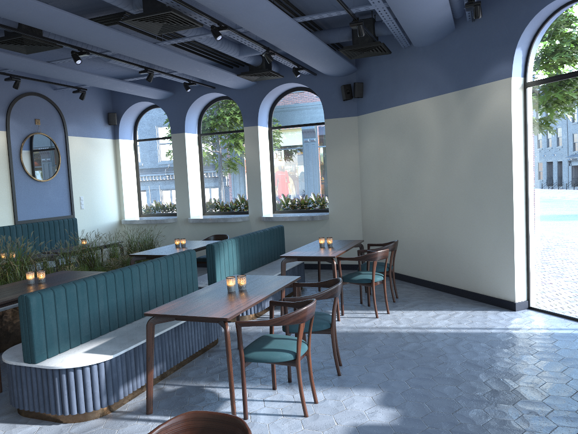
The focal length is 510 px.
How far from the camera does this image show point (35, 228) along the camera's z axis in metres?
8.67

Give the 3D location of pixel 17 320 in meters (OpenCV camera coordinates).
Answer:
(-2.96, 1.12, 5.54)

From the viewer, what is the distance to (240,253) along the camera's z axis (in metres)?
6.63

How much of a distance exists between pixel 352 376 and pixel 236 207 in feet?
21.2

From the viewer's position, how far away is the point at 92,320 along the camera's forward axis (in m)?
4.14

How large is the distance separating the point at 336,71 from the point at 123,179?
16.9 ft

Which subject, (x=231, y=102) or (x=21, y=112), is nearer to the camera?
(x=21, y=112)

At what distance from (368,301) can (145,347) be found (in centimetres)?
320

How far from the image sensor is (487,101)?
6.07 meters

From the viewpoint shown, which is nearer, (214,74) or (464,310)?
(464,310)

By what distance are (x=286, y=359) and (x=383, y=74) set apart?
569 cm

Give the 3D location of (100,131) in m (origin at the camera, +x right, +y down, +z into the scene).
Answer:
(-3.82, -1.73, 10.28)

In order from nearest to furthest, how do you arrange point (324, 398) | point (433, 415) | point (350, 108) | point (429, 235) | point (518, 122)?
point (433, 415) → point (324, 398) → point (518, 122) → point (429, 235) → point (350, 108)

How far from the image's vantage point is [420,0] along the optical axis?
5103mm

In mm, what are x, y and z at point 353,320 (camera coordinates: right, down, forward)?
(753, 1196, 5911)

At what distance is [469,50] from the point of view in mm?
6279

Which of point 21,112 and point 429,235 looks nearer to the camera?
point 429,235

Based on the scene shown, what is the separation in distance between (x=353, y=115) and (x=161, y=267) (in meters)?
4.98

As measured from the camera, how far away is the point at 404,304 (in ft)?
21.3

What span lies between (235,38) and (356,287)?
12.8 ft

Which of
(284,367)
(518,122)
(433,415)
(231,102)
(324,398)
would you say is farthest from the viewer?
(231,102)

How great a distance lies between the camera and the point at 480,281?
6.41 metres

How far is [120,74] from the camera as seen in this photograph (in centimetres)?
1011
